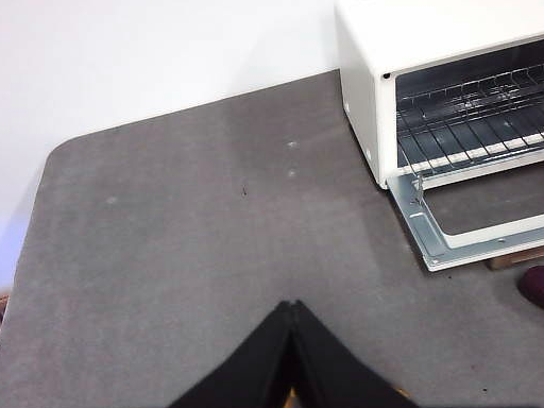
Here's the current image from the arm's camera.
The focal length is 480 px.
Question: At what distance from the camera does the spot at (538,145) appear?
Answer: 61.6 cm

Question: Let me check the distance from the spot at (7,250) to the spot at (530,401).
Answer: 101.6 cm

Question: State how much farther from the camera the spot at (7,250) is than the spot at (272,255).
Answer: 43.0 cm

Question: The spot at (483,49) — depth?
Answer: 50.4 cm

Question: Given the spot at (92,119) and the spot at (530,401), return the one farther from the camera.
Answer: the spot at (92,119)

Question: Distance of the spot at (213,326) from the lens?
Answer: 56.6 cm

Question: how far between the spot at (213,326) and the spot at (92,119)
Answer: 52.7 cm

